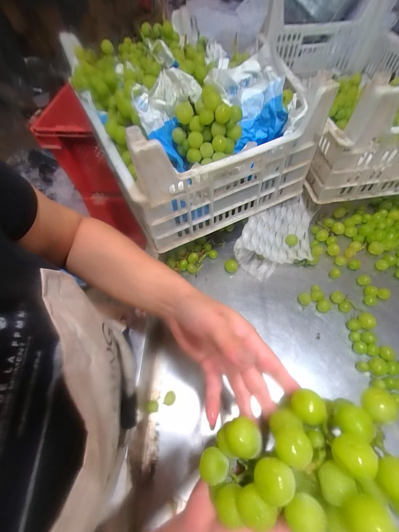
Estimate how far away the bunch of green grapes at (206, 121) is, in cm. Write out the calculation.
Endpoints: (207, 84), (206, 164)
True size ≈ 14.9 cm
Apparent size = √((207 − 206)² + (164 − 84)²) = 80 px
Focal length ≈ 240 px
Depth = focal length × true size ÷ apparent size = 240 × 14.9 ÷ 80 = 44.7 cm
